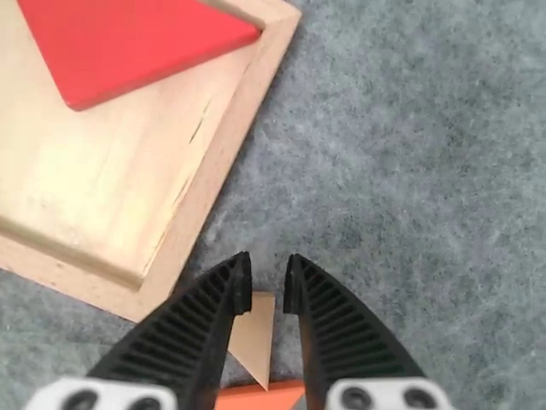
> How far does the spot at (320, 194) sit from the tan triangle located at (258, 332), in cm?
Looks like 5.6 cm.
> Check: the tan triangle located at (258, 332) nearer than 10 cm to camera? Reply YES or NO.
NO
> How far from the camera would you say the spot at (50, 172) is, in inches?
5.3 in, roughly.
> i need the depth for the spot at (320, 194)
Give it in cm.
About 14.8 cm from the camera.
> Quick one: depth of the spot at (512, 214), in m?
Its depth is about 0.159 m.
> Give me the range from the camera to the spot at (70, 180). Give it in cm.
Around 13.6 cm.
